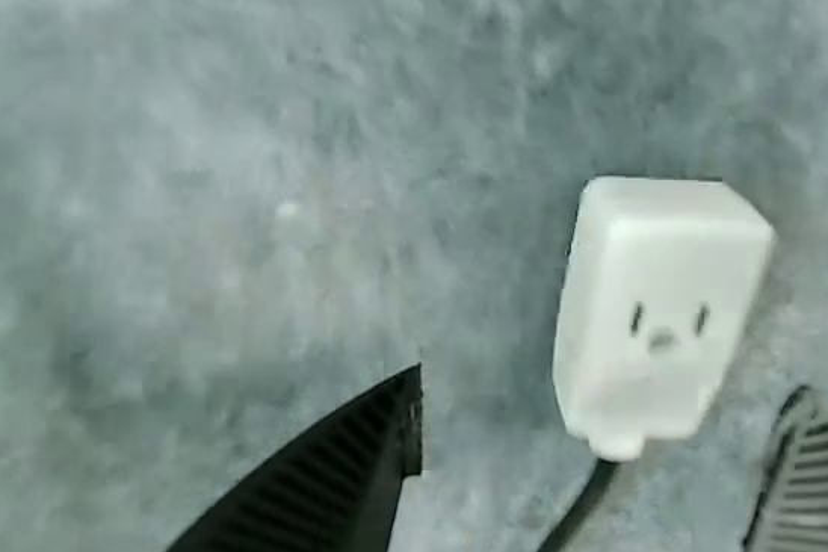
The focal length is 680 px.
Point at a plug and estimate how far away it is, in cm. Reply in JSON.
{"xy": [670, 254], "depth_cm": 11.8}
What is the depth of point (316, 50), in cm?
11.8
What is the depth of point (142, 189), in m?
0.130
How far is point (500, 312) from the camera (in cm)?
14.8
